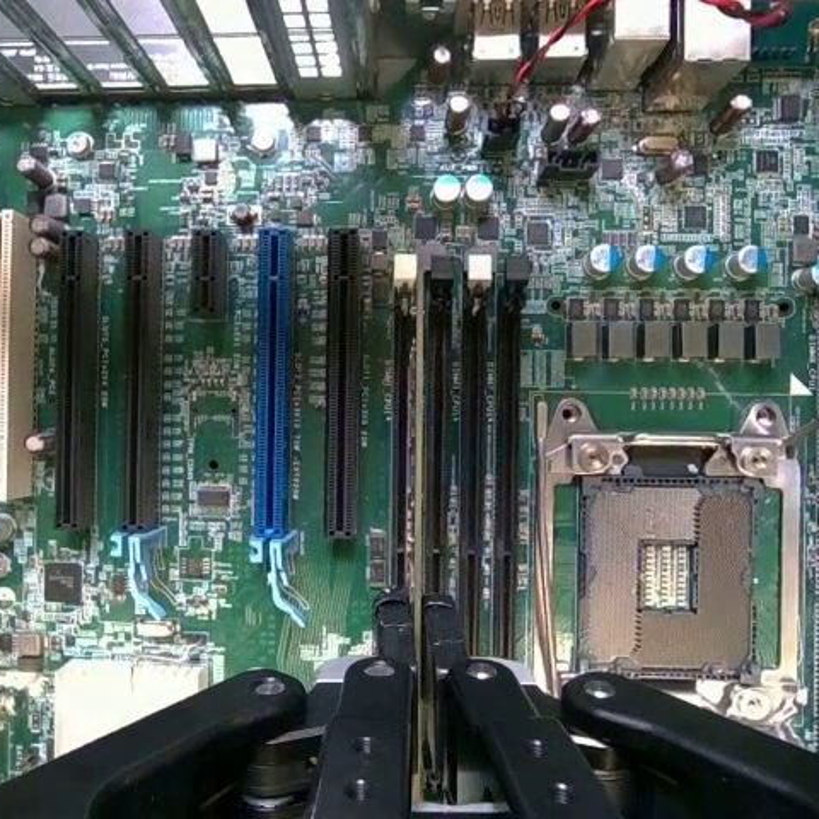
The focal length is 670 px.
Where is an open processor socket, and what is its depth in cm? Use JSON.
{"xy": [662, 572], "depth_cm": 19.4}
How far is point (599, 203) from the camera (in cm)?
19.8
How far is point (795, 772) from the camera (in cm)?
8.1
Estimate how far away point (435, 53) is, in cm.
19.0
